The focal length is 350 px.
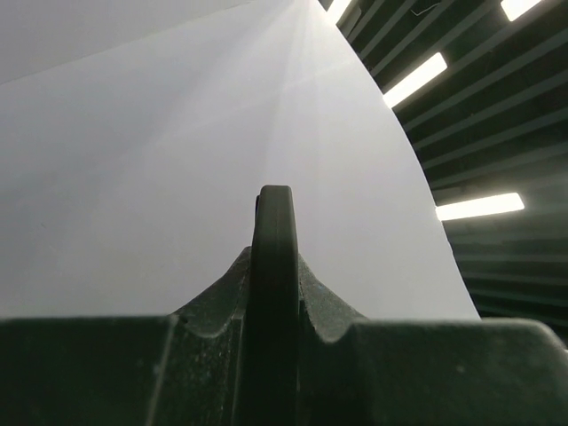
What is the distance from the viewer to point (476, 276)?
9.466ft

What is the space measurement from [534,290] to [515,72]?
1613mm

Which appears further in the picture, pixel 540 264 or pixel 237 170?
pixel 540 264

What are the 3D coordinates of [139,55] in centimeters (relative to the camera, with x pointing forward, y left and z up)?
(76.6, 30.6, 35.7)

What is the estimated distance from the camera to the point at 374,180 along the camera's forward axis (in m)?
0.829

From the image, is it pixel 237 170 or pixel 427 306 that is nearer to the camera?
pixel 237 170

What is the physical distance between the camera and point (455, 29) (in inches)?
75.72

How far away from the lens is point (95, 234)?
697mm

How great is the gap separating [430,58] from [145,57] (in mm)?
1957

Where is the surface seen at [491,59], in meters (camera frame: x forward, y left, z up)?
(1.892, -1.178, 0.865)

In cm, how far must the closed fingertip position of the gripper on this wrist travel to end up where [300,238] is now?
63.0

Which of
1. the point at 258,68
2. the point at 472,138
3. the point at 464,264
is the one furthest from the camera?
the point at 464,264

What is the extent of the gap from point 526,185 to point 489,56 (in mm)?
832

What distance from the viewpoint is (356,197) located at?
81.4 centimetres

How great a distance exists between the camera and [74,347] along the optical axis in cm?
3.3

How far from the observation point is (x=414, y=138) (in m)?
2.749

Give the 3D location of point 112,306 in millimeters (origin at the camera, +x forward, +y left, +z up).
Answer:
(688, 329, -181)

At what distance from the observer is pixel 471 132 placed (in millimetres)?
2277

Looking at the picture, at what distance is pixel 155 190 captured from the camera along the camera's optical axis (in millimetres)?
730

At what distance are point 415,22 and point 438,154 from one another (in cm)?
97.8

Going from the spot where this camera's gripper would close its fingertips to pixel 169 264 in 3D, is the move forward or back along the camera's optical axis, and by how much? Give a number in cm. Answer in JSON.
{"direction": "forward", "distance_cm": 56.8}

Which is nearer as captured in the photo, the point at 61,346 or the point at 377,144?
the point at 61,346

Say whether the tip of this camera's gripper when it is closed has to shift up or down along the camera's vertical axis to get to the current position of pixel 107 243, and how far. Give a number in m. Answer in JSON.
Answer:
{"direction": "down", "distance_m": 0.038}

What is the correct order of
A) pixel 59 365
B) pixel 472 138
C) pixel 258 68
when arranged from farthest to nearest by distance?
pixel 472 138 → pixel 258 68 → pixel 59 365

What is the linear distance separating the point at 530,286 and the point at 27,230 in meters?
3.048

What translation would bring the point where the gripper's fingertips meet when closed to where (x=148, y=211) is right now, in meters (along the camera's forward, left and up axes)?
(0.573, 0.266, 0.027)

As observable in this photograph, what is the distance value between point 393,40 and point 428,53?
0.921 feet
